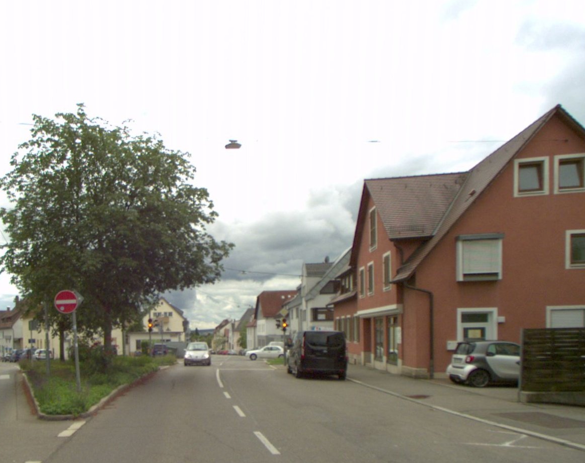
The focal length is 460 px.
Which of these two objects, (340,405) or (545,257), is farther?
(545,257)

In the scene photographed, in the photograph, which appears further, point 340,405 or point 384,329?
point 384,329

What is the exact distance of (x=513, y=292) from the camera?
64.9ft

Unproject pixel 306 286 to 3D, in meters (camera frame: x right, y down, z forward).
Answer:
(1.13, 6.28, 55.29)

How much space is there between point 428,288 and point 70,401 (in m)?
14.8

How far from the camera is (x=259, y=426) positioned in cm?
800

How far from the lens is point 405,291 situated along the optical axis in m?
21.1

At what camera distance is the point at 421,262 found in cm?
1990

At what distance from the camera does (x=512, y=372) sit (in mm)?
16222

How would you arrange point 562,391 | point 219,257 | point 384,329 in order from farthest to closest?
1. point 384,329
2. point 219,257
3. point 562,391

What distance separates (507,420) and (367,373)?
40.2 ft

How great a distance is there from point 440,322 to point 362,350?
968 centimetres

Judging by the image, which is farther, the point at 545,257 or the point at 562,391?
the point at 545,257

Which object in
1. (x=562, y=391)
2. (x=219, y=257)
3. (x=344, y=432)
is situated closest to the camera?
(x=344, y=432)

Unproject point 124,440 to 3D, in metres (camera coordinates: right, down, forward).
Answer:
(-2.71, 3.34, 6.64)

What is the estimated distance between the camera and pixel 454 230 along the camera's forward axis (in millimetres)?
19763

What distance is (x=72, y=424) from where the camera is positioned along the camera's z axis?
25.1 feet

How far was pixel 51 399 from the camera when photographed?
8380 millimetres

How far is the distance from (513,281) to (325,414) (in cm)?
1237

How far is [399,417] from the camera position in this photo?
10179mm

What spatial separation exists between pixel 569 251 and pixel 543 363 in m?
8.98

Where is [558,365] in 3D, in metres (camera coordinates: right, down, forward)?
(5.96, 3.27, 12.41)

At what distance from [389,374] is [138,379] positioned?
36.6 feet
